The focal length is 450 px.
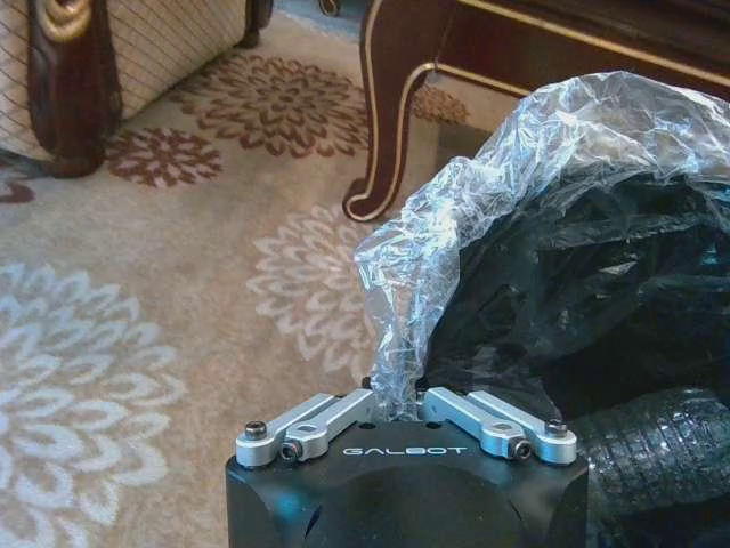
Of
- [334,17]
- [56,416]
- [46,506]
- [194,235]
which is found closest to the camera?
[46,506]

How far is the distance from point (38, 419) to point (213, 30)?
991 millimetres

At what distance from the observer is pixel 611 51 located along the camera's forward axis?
0.621 m

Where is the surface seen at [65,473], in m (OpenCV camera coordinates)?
(-0.314, 0.201, 0.463)

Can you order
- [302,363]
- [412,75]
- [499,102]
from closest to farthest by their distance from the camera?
[302,363], [412,75], [499,102]

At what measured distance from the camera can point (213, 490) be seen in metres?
0.482

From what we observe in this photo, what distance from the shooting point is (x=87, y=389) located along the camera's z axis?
0.529 metres

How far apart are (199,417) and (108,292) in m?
0.241

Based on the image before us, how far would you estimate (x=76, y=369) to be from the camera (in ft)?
1.782

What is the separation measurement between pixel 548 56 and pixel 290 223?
0.496 metres

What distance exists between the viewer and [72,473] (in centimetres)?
46.4

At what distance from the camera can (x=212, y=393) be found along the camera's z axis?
22.10 inches

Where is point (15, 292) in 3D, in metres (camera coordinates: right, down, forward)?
(-0.473, 0.017, 0.598)

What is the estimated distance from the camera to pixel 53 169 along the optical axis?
2.458 ft

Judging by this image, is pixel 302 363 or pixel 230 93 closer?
pixel 302 363

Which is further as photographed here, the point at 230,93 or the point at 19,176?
the point at 230,93

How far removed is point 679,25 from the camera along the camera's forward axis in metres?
0.584

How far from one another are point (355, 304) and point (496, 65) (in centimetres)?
41.8

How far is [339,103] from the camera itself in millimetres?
1264

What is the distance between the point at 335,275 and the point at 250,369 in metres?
0.233

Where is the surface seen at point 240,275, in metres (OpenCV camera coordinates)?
(-0.203, -0.007, 0.715)

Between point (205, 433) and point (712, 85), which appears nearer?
point (205, 433)

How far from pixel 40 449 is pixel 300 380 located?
29.2cm
